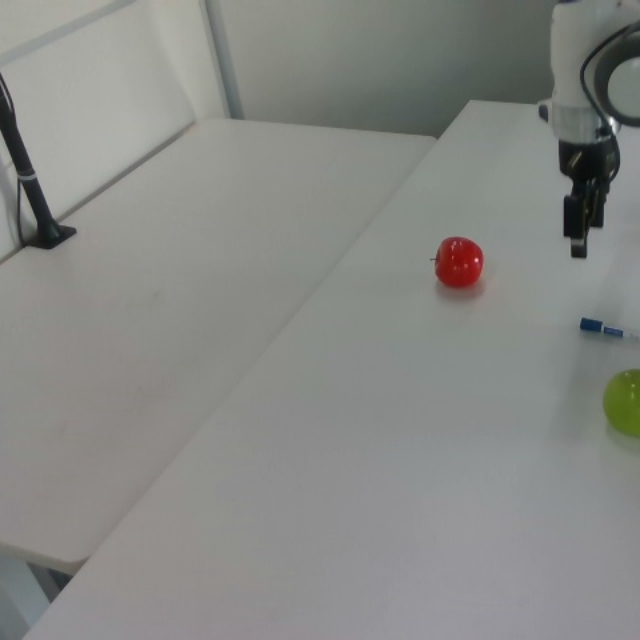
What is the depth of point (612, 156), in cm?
106.2
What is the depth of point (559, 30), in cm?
97.1
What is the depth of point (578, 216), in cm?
106.5
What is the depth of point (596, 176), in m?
1.064
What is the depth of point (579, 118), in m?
1.014
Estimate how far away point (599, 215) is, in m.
1.178
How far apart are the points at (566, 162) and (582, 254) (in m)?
0.128
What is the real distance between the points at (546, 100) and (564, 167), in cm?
9.3
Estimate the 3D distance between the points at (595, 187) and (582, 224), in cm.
7.0
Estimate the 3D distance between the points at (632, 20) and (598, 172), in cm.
19.3
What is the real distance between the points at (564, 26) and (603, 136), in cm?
14.6
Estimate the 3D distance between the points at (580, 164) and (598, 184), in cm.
6.9
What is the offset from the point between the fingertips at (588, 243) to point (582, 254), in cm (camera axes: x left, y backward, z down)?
1.9, 5.0, 1.9
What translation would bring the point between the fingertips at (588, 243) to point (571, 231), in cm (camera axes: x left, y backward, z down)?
3.8, 7.5, -0.9
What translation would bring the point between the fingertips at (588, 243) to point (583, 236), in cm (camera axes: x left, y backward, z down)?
2.4, 8.4, -0.1
